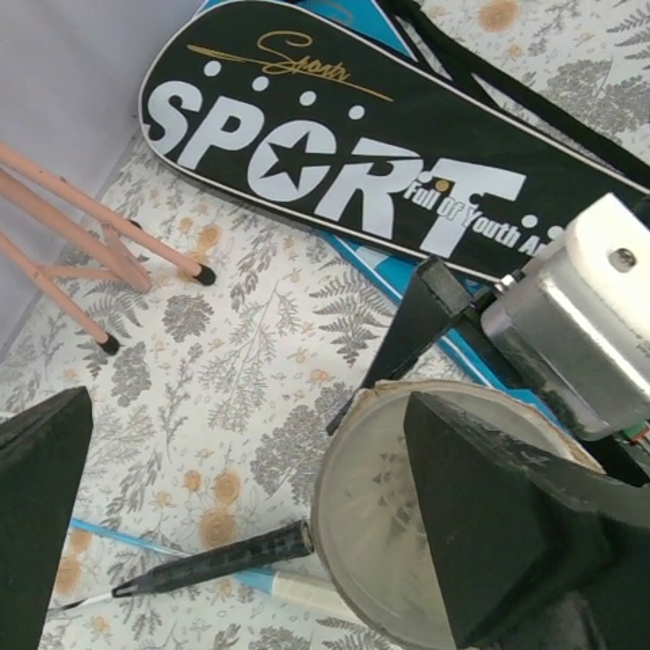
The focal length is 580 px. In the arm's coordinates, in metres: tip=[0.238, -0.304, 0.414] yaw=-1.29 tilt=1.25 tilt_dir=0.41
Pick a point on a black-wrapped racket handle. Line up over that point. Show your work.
Black-wrapped racket handle: at (285, 545)
Where the gripper would land: (423, 504)
Offset right in the picture ≈ -0.115 m
Offset up in the picture ≈ -0.033 m
Picture right, in the arm's axes = (cos(yaw), sin(yaw)) = (cos(-1.29), sin(-1.29)) = (0.277, -0.961)
Picture up, in the arm's axes = (-sin(yaw), cos(yaw)) = (0.961, 0.277)
Move = offset right × picture right + offset up × picture up = -0.115 × (0.277, -0.961) + (-0.033) × (0.961, 0.277) = (-0.064, 0.101) m
New position = tip + move = (0.238, -0.304) + (-0.064, 0.101) = (0.174, -0.203) m
Distance to move = √((-0.064)² + 0.101²) = 0.120 m
Lined up before the move (within 0.02 m)? 0.120 ≥ 0.02, so no
